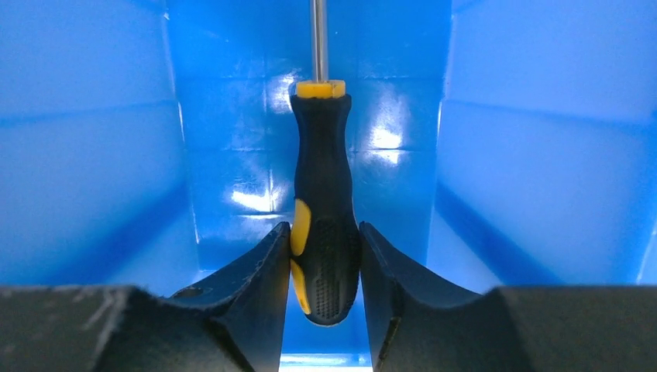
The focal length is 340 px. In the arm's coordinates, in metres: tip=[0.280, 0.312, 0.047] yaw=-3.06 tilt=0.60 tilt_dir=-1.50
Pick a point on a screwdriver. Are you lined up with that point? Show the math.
Screwdriver: at (325, 240)
Spot straight below the gripper: (327, 226)
Offset right in the image ≈ -0.001 m
Offset up in the image ≈ 0.004 m
Image right, in the arm's axes = (cos(yaw), sin(yaw)) = (cos(-3.06), sin(-3.06)) = (-0.997, -0.082)
Image up, in the arm's axes = (-sin(yaw), cos(yaw)) = (0.082, -0.997)
Move = offset right * image right + offset up * image up = -0.001 * (-0.997, -0.082) + 0.004 * (0.082, -0.997) = (0.001, -0.004) m
New position = tip + move = (0.280, 0.312) + (0.001, -0.004) = (0.281, 0.308) m
Distance to move = sqrt(0.001^2 + (-0.004)^2) = 0.004 m
Lined up (within 0.02 m)? 0.004 < 0.02, so yes
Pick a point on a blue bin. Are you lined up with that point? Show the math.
Blue bin: at (503, 87)
Spot straight below the gripper: (327, 226)
Offset right in the image ≈ 0.058 m
Offset up in the image ≈ 0.059 m
Image right, in the arm's axes = (cos(yaw), sin(yaw)) = (cos(-3.06), sin(-3.06)) = (-0.997, -0.082)
Image up, in the arm's axes = (-sin(yaw), cos(yaw)) = (0.082, -0.997)
Move = offset right * image right + offset up * image up = 0.058 * (-0.997, -0.082) + 0.059 * (0.082, -0.997) = (-0.053, -0.064) m
New position = tip + move = (0.280, 0.312) + (-0.053, -0.064) = (0.227, 0.248) m
Distance to move = sqrt((-0.053)^2 + (-0.064)^2) = 0.083 m
Lined up (within 0.02 m)? 0.083 >= 0.02, so no
